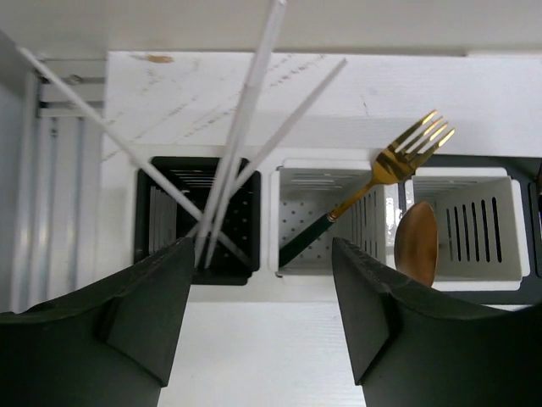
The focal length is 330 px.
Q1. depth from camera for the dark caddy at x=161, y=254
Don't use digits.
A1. Twelve centimetres

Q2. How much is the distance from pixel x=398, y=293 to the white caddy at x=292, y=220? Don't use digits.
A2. Twenty-five centimetres

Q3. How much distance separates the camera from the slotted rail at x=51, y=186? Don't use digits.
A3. Thirty-seven centimetres

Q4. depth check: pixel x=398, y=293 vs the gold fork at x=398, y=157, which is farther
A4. The gold fork at x=398, y=157

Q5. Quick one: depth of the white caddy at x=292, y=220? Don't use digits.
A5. Thirty-three centimetres

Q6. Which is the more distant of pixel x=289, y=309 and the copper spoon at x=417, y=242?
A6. Pixel x=289, y=309

